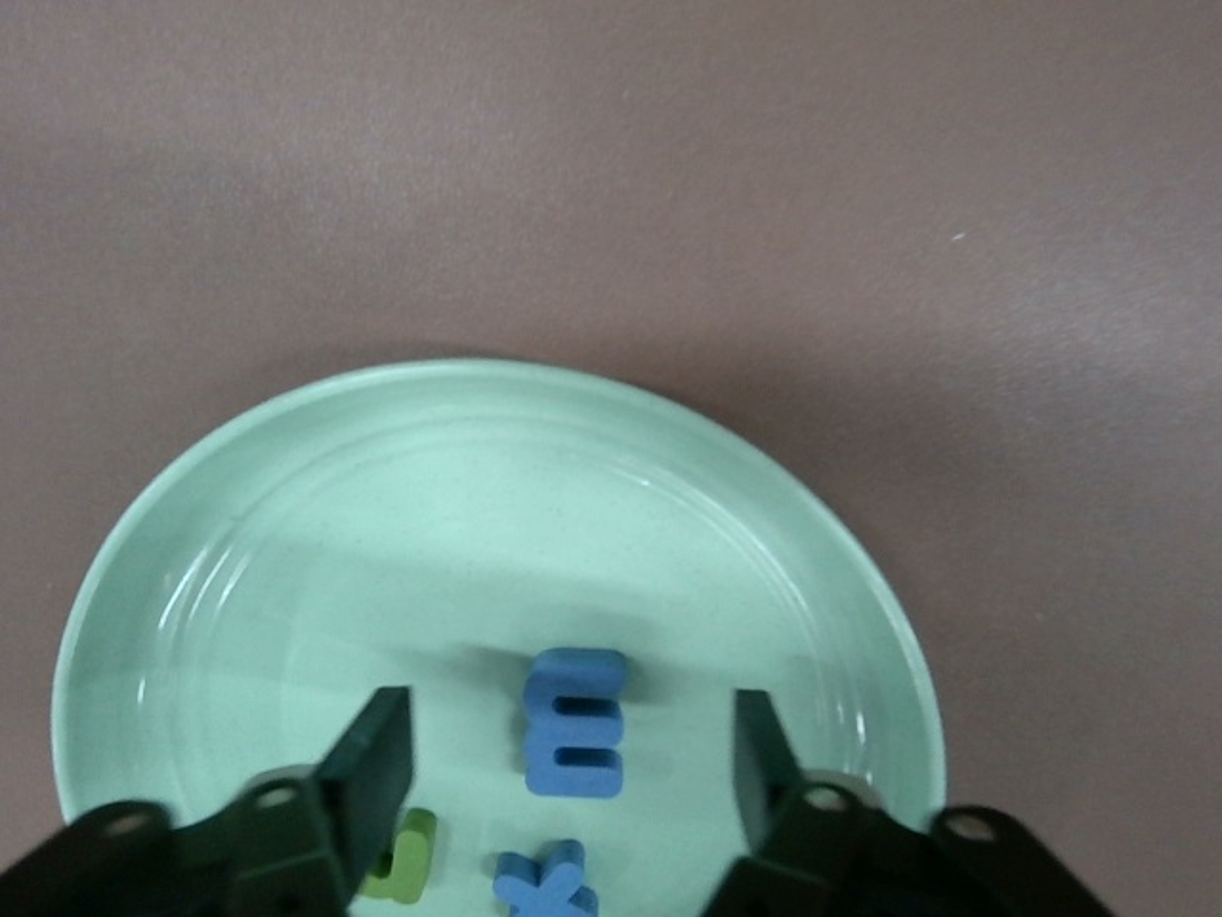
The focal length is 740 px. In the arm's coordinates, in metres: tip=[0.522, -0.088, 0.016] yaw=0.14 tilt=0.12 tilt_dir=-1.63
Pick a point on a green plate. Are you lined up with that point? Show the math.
Green plate: at (440, 518)
Going straight down, the gripper lands at: (575, 712)
Error right in the picture ≈ -0.032 m
Error up in the picture ≈ 0.047 m
Picture right, in the arm's axes = (cos(yaw), sin(yaw)) = (cos(0.14), sin(0.14)) = (0.990, 0.140)
Picture up, in the arm's axes = (-sin(yaw), cos(yaw)) = (-0.140, 0.990)
Move = error right × picture right + error up × picture up = -0.032 × (0.990, 0.140) + 0.047 × (-0.140, 0.990) = (-0.038, 0.042) m
Target = tip + move = (0.522, -0.088) + (-0.038, 0.042) = (0.484, -0.046) m
Distance to move = √((-0.038)² + 0.042²) = 0.057 m
Lined up (within 0.02 m)? 0.057 ≥ 0.02, so no
